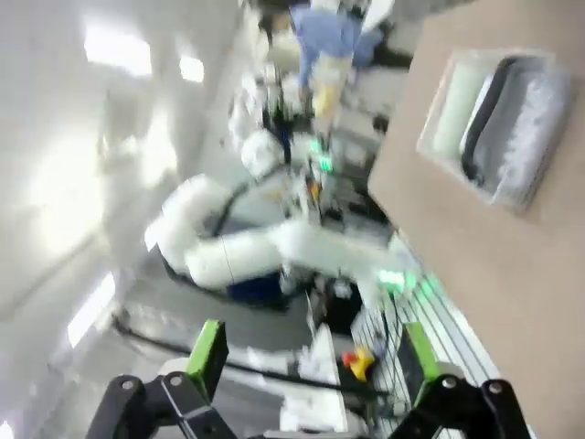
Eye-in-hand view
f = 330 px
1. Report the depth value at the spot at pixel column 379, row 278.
3.0 feet.
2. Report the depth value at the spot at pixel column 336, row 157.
7.5 feet.
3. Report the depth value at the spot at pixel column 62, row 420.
6.6 feet.
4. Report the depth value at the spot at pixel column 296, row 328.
13.5 feet.
